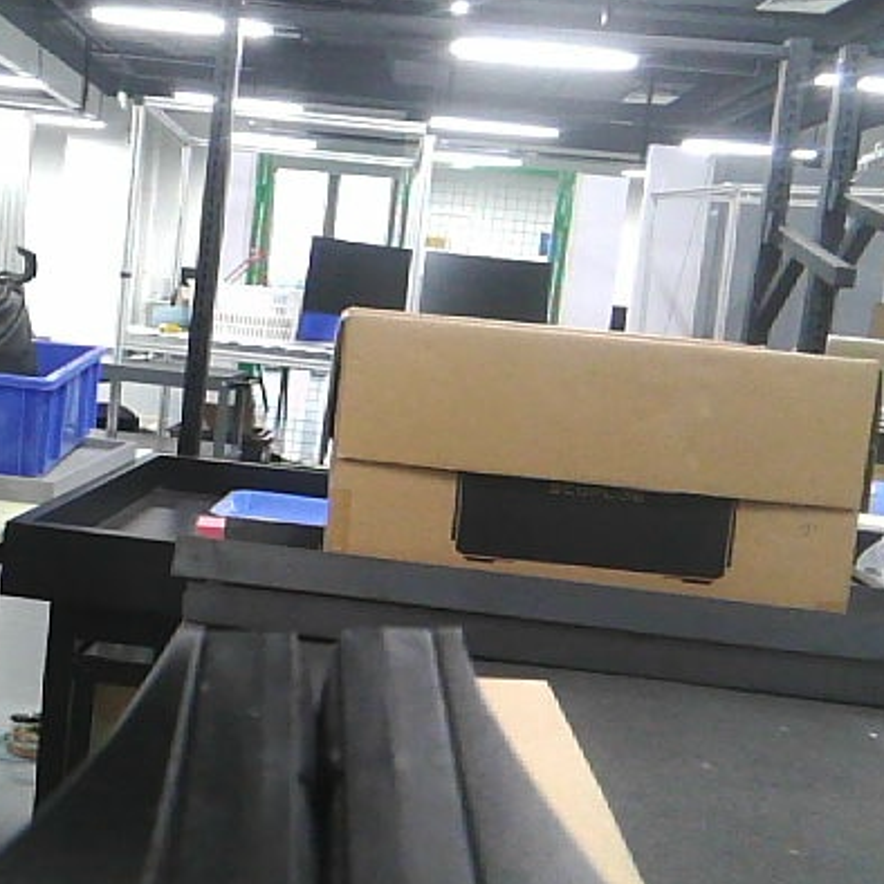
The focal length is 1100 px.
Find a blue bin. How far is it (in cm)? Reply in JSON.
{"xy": [12, 425], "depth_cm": 166.6}
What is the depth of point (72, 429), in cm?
185.9
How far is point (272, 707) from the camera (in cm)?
9.1
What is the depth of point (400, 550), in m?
1.00
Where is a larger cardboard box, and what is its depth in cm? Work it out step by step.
Position in the image: (609, 458)
Edge pixels: (337, 425), (865, 488)
Apparent size = sqrt((865 - 337)^2 + (488 - 425)^2) = 532 px
Actual size: about 46.5 cm
Distance = focal length * actual size / apparent size = 1100 * 46.5 / 532 = 96.1 cm
